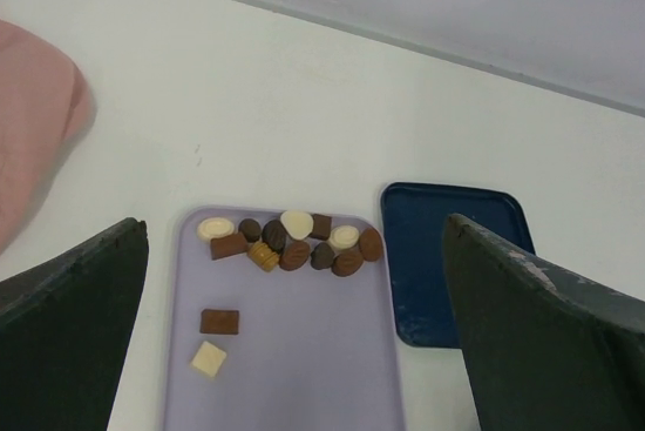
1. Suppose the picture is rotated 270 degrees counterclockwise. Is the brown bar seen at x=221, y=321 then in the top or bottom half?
Top
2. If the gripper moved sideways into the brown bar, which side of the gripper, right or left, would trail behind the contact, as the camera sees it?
Right
